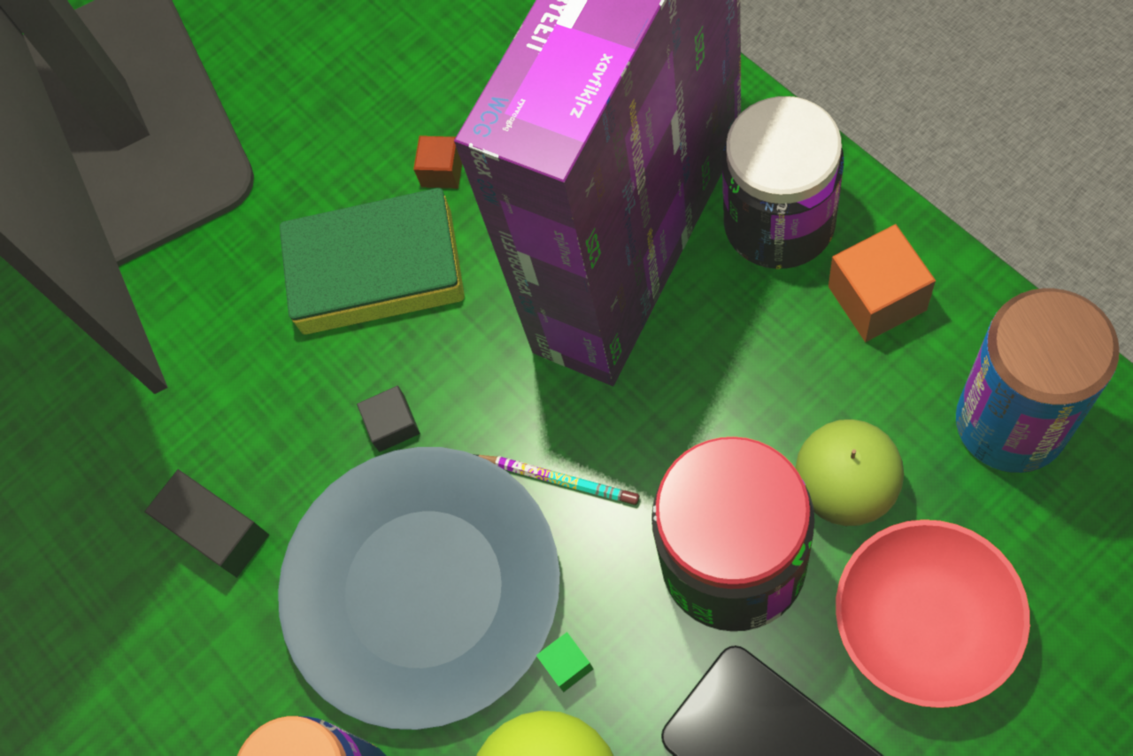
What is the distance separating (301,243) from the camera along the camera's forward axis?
2.888 feet

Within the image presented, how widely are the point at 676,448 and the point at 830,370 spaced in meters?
0.11

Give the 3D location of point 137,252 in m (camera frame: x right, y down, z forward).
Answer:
(-0.295, -0.086, 0.919)

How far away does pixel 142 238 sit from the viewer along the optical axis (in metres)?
0.92

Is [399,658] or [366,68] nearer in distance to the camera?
[399,658]

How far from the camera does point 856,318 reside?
829 millimetres

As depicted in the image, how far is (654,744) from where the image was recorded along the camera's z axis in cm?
76.1

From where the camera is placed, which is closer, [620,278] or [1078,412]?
[1078,412]

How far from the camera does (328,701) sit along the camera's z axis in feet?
2.54

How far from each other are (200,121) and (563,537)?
15.89 inches

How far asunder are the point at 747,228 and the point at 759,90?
14.1 centimetres

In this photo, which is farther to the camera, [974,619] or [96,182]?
[96,182]

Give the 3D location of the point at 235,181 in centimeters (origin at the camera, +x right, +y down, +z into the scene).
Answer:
(-23.0, -13.6, 92.7)

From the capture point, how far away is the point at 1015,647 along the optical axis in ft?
2.40

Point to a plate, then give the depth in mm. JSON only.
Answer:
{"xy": [419, 588], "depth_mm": 808}

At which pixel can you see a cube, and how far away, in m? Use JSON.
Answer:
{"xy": [565, 661], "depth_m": 0.763}

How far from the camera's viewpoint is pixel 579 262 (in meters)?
0.69

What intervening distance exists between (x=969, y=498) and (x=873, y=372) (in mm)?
97

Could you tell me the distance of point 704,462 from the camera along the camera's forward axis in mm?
703
